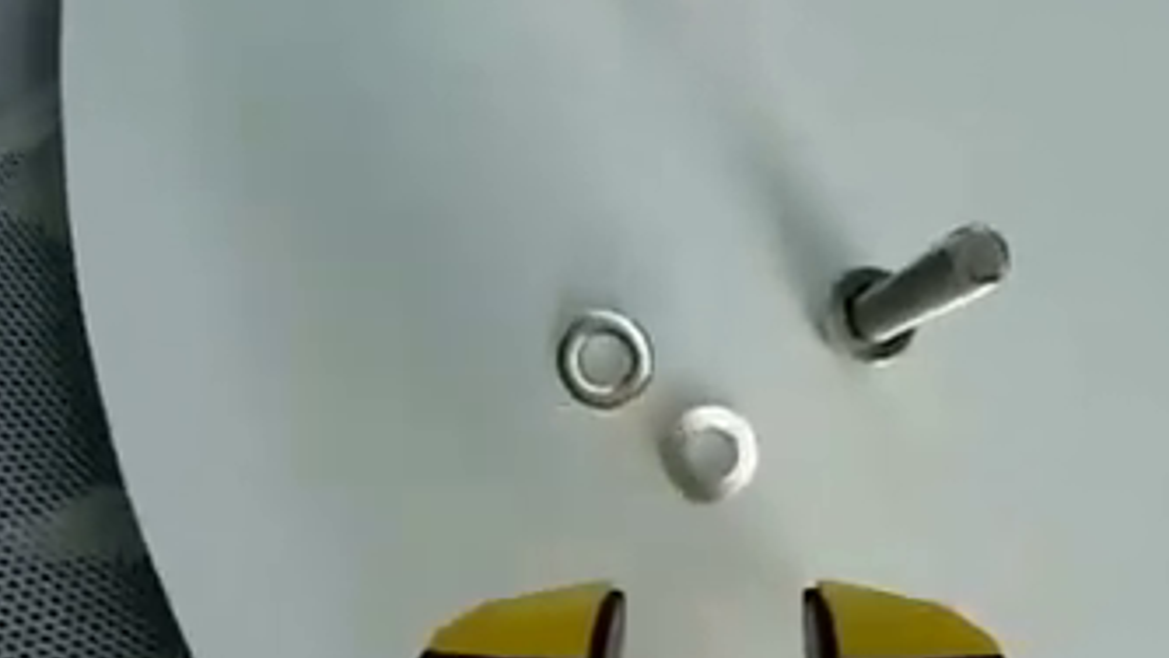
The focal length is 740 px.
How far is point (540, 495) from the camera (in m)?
0.145
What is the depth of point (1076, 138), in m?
0.172
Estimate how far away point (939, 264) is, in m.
0.102
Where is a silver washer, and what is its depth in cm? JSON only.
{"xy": [593, 330], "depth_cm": 15.3}
